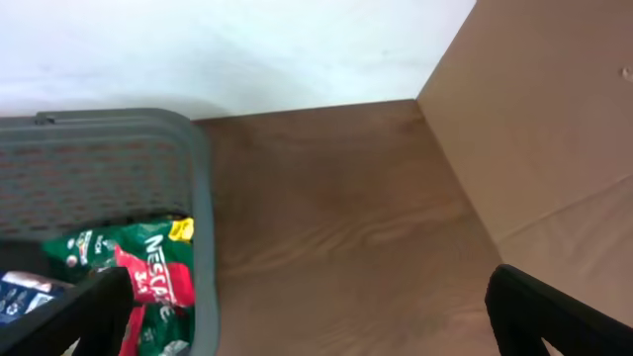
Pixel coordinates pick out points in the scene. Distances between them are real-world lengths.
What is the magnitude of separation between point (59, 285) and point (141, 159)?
167 millimetres

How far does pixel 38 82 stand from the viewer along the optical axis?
1.742ft

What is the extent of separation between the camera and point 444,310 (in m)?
0.588

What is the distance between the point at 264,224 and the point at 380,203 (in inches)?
9.66

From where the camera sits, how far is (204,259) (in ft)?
0.957

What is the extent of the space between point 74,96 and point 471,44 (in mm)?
762

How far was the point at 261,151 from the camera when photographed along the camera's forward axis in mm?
695

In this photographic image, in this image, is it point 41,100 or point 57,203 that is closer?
point 57,203

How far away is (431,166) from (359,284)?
0.334 metres

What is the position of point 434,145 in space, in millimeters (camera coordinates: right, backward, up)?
(296, -782, 75)

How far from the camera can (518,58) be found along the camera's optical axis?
0.549 meters

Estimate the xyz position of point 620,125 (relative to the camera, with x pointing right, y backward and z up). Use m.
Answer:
(0.414, -0.429, 0.070)

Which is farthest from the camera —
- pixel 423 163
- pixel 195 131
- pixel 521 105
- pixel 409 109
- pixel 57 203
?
pixel 409 109

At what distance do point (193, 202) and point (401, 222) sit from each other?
18.22 inches

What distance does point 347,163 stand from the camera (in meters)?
0.716

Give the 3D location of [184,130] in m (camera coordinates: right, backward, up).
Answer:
(-0.146, -0.361, 0.053)

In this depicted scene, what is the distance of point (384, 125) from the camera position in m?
0.790

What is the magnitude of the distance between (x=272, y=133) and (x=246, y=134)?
5.7cm

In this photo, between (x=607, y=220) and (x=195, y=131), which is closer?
(x=195, y=131)

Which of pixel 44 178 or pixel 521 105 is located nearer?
pixel 44 178

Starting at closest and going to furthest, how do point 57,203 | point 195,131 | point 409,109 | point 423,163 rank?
point 195,131, point 57,203, point 423,163, point 409,109

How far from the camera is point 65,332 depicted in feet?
0.206

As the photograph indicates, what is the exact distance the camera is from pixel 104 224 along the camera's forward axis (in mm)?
508
